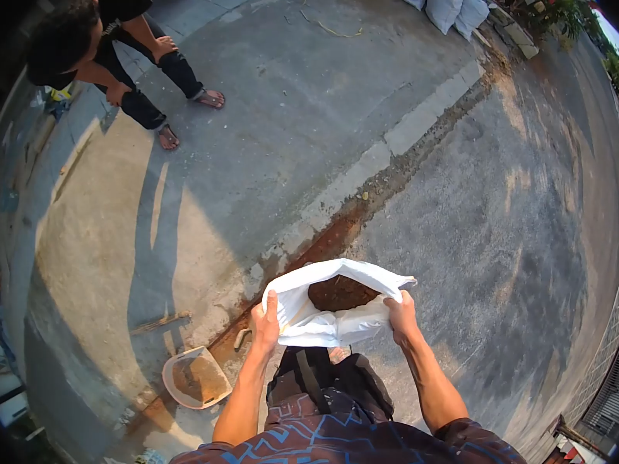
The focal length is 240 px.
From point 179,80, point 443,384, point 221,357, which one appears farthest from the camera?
point 221,357

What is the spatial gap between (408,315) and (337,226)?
88.3cm

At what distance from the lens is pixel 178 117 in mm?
1174

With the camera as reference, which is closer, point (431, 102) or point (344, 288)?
point (344, 288)

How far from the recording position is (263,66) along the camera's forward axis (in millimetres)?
1196

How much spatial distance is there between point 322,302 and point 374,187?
29.71 inches

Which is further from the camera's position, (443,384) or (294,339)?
(294,339)

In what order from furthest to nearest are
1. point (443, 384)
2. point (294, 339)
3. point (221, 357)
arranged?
point (221, 357)
point (294, 339)
point (443, 384)

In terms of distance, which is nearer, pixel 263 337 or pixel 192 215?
pixel 263 337

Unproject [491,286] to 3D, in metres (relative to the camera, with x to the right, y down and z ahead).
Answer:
(1.312, 0.389, 1.310)

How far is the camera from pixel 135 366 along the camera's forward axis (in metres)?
1.160

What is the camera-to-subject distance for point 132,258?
115.1cm

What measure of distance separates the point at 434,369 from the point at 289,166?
3.717 ft

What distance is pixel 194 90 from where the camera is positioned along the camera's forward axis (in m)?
1.058

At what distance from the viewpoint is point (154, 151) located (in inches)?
45.11

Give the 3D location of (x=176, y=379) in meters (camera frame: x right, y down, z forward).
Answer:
(-0.894, 0.967, 1.170)

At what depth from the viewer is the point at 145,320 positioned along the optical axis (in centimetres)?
117.7

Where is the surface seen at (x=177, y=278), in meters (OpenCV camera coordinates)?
(-0.752, 0.257, 1.193)

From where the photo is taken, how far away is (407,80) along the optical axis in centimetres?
124.1

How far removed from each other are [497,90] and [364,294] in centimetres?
209.6

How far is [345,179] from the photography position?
1272 millimetres

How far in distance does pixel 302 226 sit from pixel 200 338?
92.7 cm

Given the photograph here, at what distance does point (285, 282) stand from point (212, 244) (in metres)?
0.911
